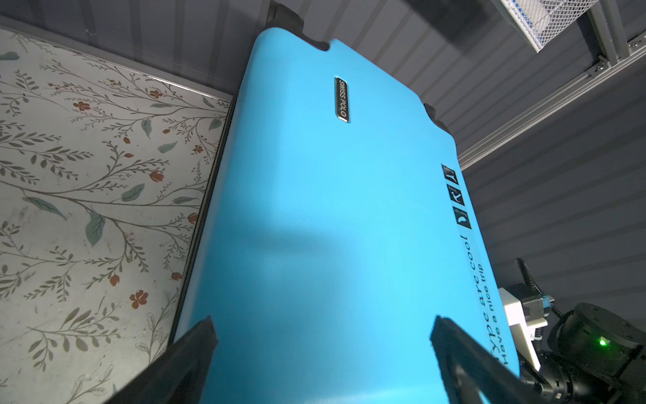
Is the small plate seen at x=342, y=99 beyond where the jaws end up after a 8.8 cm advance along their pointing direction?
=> yes
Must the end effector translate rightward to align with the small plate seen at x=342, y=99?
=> yes
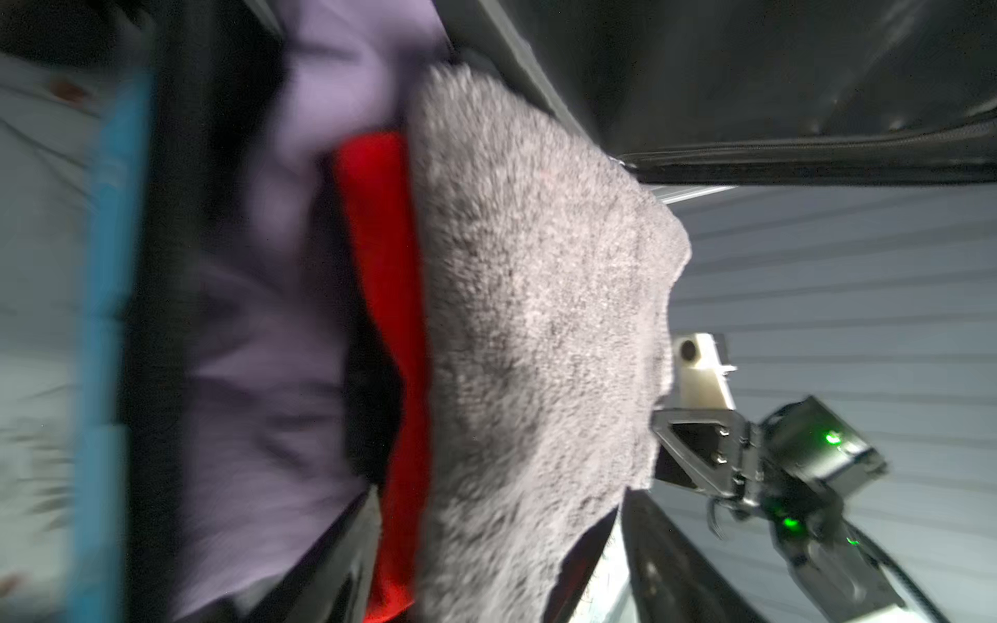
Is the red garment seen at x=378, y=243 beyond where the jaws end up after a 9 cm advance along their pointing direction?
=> no
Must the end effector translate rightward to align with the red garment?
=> no
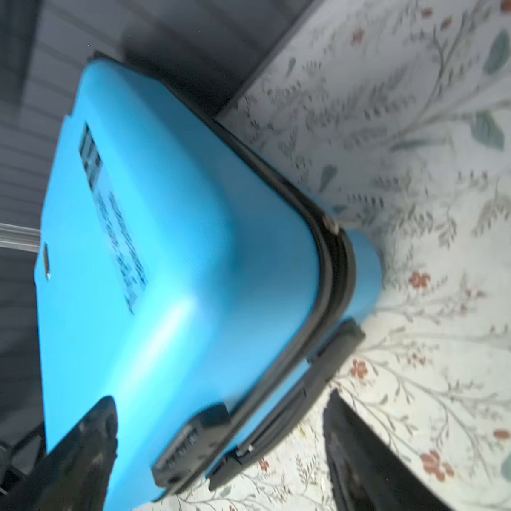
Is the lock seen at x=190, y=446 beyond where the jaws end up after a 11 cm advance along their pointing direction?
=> no
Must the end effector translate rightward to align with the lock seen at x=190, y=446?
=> no
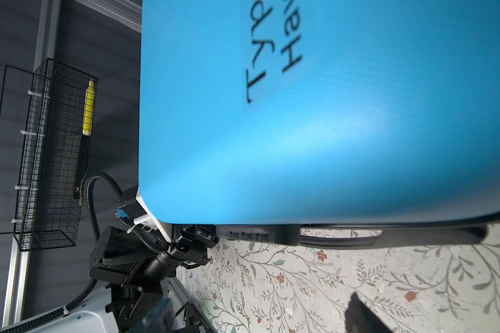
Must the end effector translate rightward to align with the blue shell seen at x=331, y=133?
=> yes
